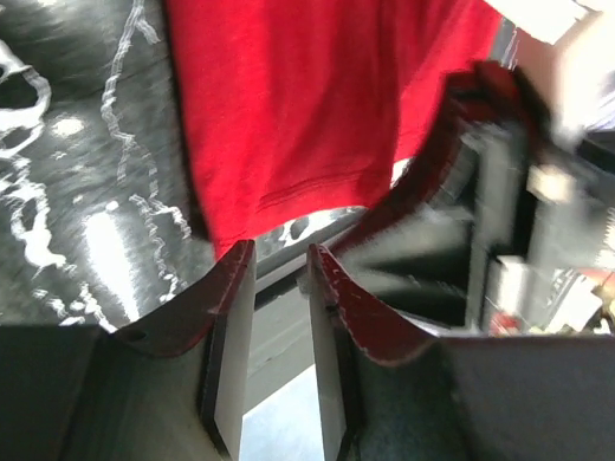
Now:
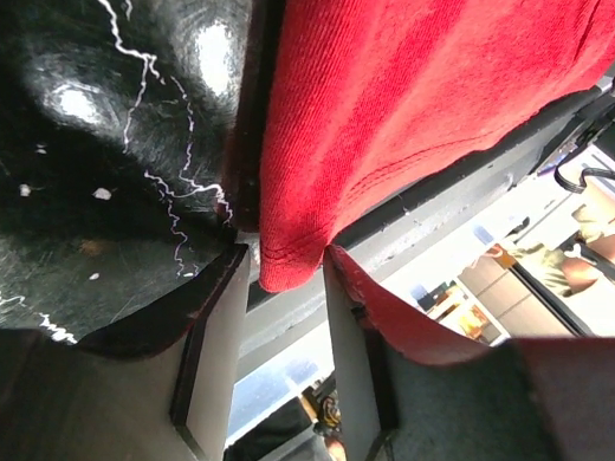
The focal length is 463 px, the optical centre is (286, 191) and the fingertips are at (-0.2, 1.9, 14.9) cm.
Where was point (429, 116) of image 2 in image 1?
[301, 152]
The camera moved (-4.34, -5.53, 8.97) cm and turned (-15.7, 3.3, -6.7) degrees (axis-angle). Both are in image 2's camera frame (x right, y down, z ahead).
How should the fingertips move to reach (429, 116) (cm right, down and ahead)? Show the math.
In image 1: (301, 152)
Lens distortion: small
Without the rotation = (301, 152) rotated by (15.7, -3.3, 6.7) degrees = (287, 19)
Shift in x = 287 − 429 = -142 px
Pixels from centre = 287 − 286 = 1 px
Depth = (focal length × move right − pixels from centre × move ahead) / shift = (463 × (-4.34) − 1 × 8.97) / (-142) = (-2009.42 − 8.97) / (-142) = -2018.39 / (-142) = 14.2 cm
Right of the camera = (x − centre x) × depth / focal length = (429 − 286) × 14.2 / 463 = 4.4 cm
Down from the camera = (y − centre y) × depth / focal length = (116 − 191) × 14.2 / 463 = -2.3 cm
From the fingertips = (right, down, depth) − fingertips = (4.4, -2.3, 14.2) − (-0.2, 1.9, 14.9) = (4.6, -4.2, -0.7) cm
If I closed now, would that point be between the fingertips? no
